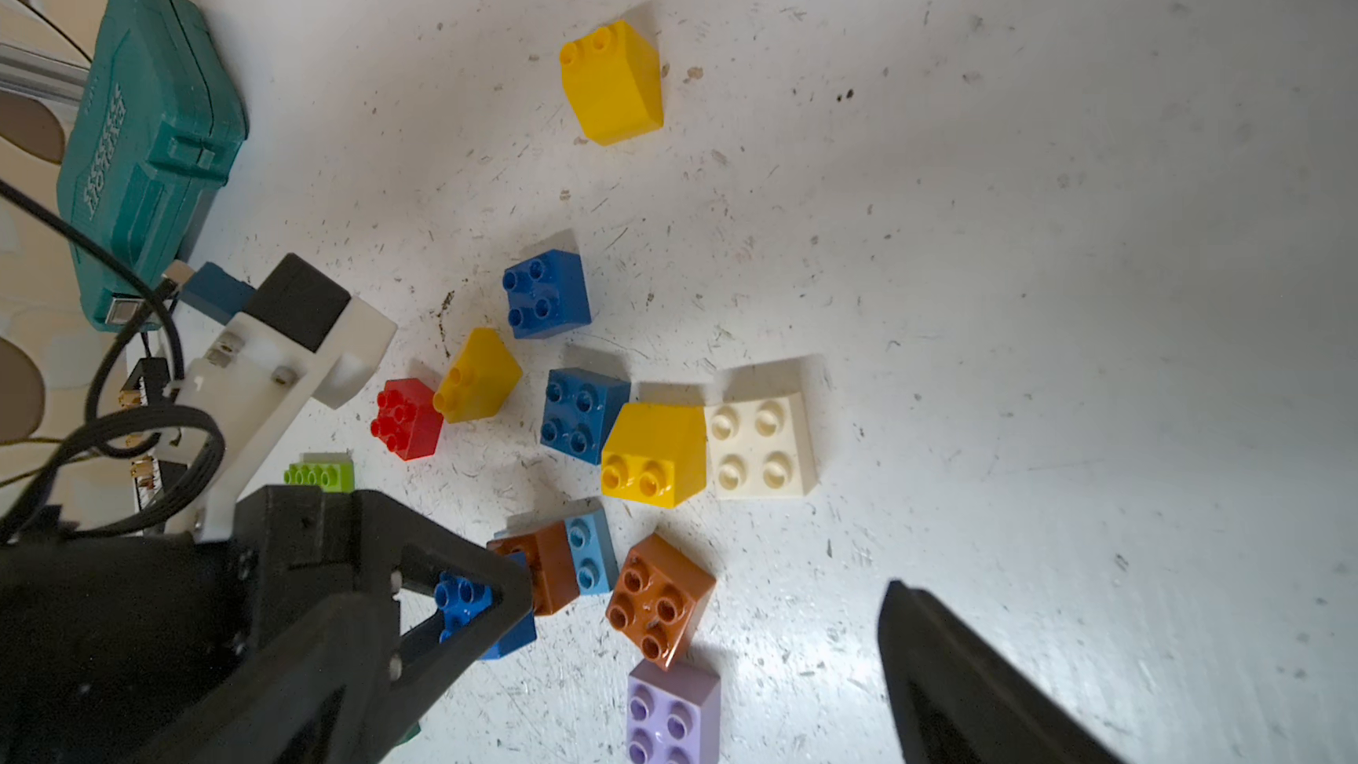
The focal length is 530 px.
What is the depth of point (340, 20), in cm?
36.5
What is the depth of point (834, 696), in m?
0.187
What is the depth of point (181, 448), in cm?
18.0
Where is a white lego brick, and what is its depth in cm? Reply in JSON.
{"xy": [758, 432], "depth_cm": 18.1}
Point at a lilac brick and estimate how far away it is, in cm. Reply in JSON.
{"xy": [669, 700], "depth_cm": 19.9}
